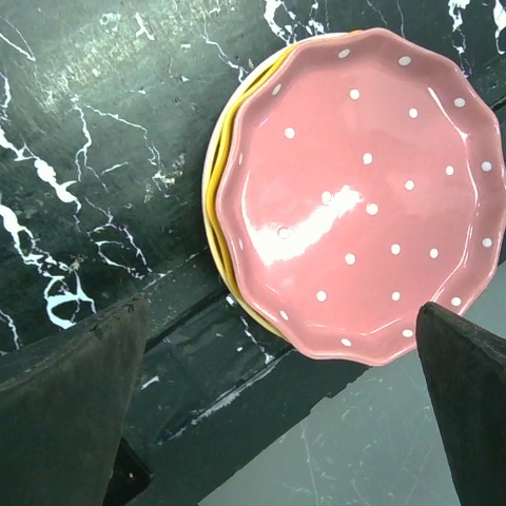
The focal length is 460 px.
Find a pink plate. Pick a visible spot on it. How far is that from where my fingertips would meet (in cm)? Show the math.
Where the fingertips would meet: pixel (279, 311), depth: about 14.9 cm
Pink plate: pixel (365, 197), depth: about 28.3 cm
Forward = object depth - fingertip depth = 28.3 - 14.9 = 13.4 cm
Right of the fingertips: about 5.1 cm
Down from the fingertips: about -5.5 cm
Distance = sqrt(forward^2 + right^2 + down^2) = sqrt(13.4^2 + 5.1^2 + (-5.5)^2) = 15.4 cm
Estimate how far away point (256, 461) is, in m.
0.346
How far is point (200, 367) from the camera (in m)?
0.320
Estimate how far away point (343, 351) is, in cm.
27.4
